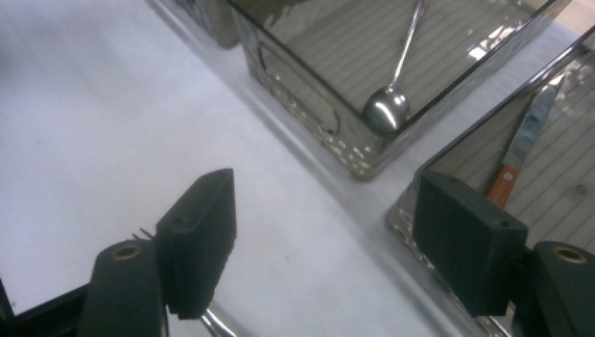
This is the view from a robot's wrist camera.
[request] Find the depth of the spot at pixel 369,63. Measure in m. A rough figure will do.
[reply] 0.28 m
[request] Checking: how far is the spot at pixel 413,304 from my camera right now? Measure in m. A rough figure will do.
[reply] 0.20 m
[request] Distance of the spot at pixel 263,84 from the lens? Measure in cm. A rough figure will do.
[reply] 27 cm
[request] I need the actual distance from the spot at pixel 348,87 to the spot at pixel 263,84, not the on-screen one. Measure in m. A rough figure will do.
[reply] 0.08 m
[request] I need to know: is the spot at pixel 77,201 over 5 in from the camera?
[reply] Yes
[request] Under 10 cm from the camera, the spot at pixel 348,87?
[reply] No
